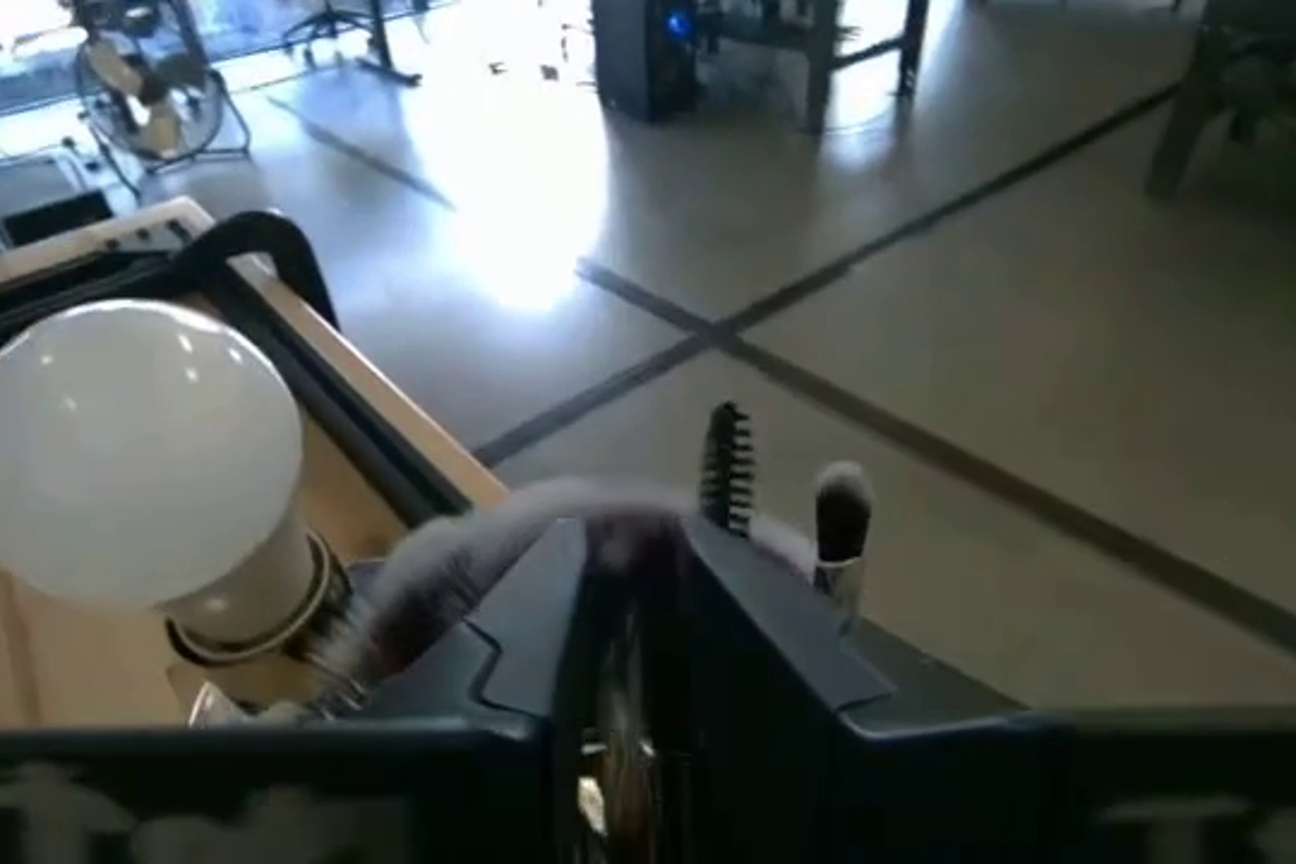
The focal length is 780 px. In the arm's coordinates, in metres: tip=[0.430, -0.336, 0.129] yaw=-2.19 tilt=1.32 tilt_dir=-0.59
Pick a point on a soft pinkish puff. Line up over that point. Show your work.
Soft pinkish puff: at (469, 558)
Spot straight below the gripper: (647, 559)
Error right in the image ≈ -0.025 m
Error up in the image ≈ 0.004 m
Image right, in the arm's axes = (cos(yaw), sin(yaw)) = (cos(-2.19), sin(-2.19)) = (-0.580, -0.814)
Image up, in the arm's axes = (-sin(yaw), cos(yaw)) = (0.814, -0.580)
Move = error right · image right + error up · image up = -0.025 · (-0.580, -0.814) + 0.004 · (0.814, -0.580) = (0.018, 0.018) m
Goal = tip + move = (0.430, -0.336) + (0.018, 0.018) = (0.448, -0.318) m
Distance to move = √(0.018² + 0.018²) = 0.025 m
Lined up before the move (within 0.02 m)? 0.025 ≥ 0.02, so no
